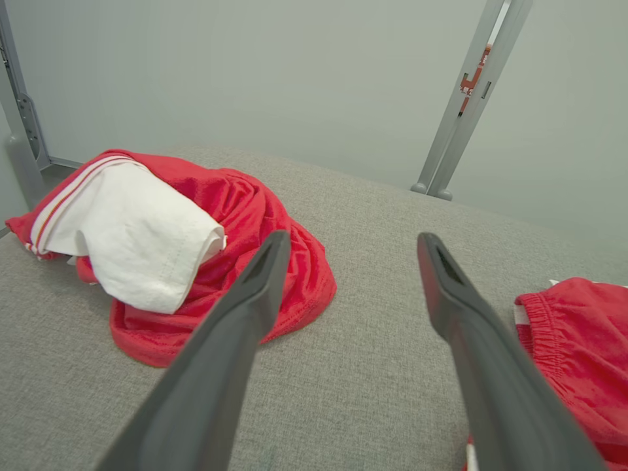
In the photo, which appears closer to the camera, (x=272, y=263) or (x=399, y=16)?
(x=272, y=263)

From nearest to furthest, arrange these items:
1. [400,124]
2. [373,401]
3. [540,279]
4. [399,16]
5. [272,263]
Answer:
1. [272,263]
2. [373,401]
3. [540,279]
4. [399,16]
5. [400,124]

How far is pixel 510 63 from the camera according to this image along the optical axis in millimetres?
587

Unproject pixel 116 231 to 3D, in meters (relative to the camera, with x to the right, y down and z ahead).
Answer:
(-0.114, -0.002, 0.193)

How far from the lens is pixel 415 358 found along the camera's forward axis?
0.232m

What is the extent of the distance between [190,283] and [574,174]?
0.860 metres

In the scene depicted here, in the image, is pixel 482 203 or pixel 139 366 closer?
pixel 139 366

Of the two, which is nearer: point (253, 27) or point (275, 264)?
point (275, 264)

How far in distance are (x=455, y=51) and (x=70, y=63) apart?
845 millimetres

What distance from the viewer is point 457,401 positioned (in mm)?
212

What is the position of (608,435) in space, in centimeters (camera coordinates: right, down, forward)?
(16.2, 11.1, 15.8)

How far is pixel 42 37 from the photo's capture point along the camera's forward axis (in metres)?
0.711

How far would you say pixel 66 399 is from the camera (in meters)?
0.190

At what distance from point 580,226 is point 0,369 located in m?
1.044

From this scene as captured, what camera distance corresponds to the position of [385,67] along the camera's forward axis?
638 mm

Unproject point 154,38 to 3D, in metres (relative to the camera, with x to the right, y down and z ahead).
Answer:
(-0.336, -0.417, 0.678)

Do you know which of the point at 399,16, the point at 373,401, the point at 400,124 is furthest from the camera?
the point at 400,124

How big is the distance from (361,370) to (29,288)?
24.5 centimetres

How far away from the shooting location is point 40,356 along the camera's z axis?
8.09 inches

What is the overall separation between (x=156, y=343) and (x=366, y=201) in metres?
0.270

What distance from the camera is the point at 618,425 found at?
161 mm

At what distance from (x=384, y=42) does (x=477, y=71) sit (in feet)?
0.656

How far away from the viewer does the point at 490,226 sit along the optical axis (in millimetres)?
406
